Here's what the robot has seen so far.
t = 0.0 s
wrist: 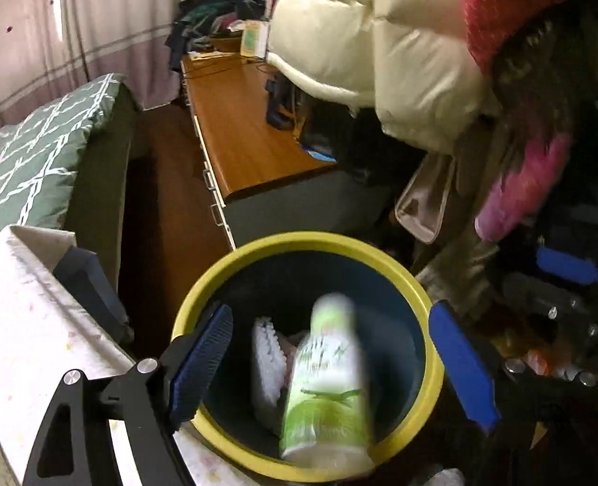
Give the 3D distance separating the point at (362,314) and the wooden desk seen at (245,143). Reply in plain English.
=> Approximately 20.8in.
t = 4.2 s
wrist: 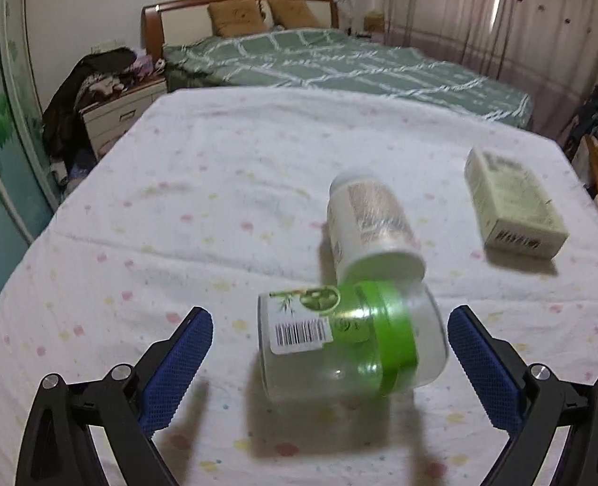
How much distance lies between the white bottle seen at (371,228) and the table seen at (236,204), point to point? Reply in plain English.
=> 4.8in
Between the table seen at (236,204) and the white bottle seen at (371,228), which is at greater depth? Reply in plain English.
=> That would be the table.
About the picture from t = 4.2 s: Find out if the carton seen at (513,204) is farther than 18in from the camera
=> Nope.
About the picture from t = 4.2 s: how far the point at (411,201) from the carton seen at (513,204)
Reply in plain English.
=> My estimate is 3.5in.
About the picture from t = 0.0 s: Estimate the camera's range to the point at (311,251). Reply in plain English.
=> The camera is 12.3in from the point at (311,251).
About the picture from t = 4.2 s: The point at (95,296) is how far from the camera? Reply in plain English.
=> The depth is 6.4in.
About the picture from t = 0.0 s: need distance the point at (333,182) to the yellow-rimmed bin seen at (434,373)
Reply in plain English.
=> That's roughly 19.7in.
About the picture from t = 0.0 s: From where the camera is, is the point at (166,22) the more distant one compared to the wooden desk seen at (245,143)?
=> Yep.
